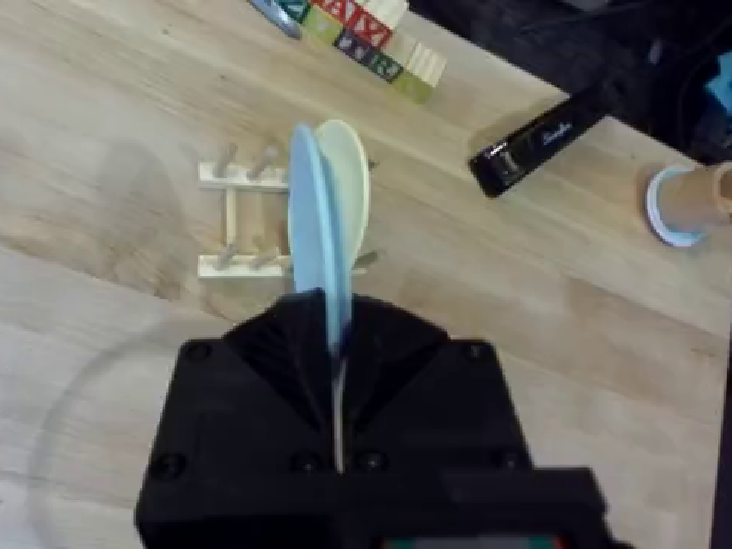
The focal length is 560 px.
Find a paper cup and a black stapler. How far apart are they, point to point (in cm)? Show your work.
Paper cup: pixel (700, 199), depth ~ 51.1 cm
Black stapler: pixel (542, 136), depth ~ 45.0 cm
Offset in the image plane ~ 17.4 cm
Depth offset = 51.1 - 45.0 = 6.1 cm
Distance = sqrt(offset in the image plane**2 + depth offset**2) = sqrt(17.4**2 + 6.1**2) = 18.4 cm
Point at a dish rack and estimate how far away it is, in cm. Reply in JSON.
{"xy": [231, 217], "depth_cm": 40.9}
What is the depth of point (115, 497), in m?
0.362
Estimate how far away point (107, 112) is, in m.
0.399
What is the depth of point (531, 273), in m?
0.503
